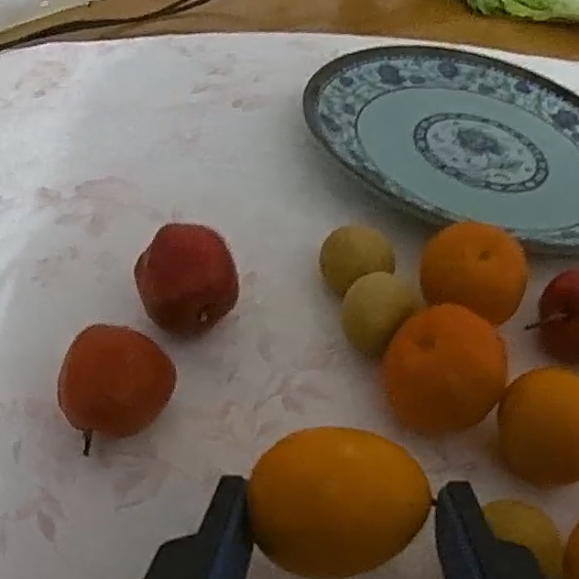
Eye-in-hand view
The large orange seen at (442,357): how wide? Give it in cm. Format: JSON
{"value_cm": 3.4}

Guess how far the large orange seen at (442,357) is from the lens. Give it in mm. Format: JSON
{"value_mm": 143}

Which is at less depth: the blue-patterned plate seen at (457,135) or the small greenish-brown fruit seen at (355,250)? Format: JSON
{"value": "small greenish-brown fruit"}

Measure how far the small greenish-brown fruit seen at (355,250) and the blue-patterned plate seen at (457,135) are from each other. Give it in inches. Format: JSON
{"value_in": 4.8}

